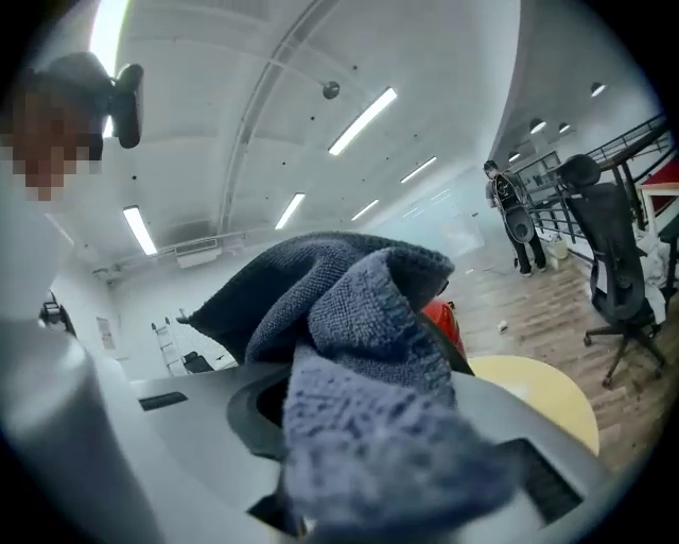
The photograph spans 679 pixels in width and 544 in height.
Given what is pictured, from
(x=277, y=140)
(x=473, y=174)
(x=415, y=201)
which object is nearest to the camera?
(x=277, y=140)

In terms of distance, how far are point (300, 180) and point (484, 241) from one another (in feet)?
18.401

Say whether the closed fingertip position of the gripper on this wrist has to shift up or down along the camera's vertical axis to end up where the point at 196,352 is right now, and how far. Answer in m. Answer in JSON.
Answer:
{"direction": "down", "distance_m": 1.730}

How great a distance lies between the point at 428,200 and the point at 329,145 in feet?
12.675

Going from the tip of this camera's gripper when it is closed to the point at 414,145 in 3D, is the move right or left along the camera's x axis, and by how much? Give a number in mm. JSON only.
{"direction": "right", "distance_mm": 2340}

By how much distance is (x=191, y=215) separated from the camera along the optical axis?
245.5 cm

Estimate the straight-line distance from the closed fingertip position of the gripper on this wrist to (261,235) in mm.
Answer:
4821

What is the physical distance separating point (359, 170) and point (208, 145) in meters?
3.926

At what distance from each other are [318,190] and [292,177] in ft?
3.844

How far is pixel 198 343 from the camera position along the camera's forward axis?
2.709 metres

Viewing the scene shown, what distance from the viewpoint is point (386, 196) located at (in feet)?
19.400

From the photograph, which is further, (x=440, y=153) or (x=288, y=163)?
(x=440, y=153)

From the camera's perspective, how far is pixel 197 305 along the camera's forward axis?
300.0cm

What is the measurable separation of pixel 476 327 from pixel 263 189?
453.0cm

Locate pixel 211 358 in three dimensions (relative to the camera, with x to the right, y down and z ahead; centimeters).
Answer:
(-278.9, 195.9, 275.6)

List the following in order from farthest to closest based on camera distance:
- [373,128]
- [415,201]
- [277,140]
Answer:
[415,201], [373,128], [277,140]

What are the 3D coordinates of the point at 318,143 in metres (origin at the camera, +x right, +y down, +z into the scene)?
(-0.378, -2.586, 2.778)

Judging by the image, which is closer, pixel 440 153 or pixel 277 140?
pixel 277 140

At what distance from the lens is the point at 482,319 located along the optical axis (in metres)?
1.433

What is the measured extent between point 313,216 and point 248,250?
2.814 m

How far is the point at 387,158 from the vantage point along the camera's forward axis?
4.241 metres

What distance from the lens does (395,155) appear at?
4.207 m

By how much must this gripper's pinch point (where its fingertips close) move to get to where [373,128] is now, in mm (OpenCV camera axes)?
(829, -3246, 2751)

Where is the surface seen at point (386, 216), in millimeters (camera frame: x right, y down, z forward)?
(2008, -2203, 6190)

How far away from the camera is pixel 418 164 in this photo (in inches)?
191.21

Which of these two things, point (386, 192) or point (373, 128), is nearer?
point (373, 128)

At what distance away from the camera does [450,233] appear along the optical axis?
4.603 meters
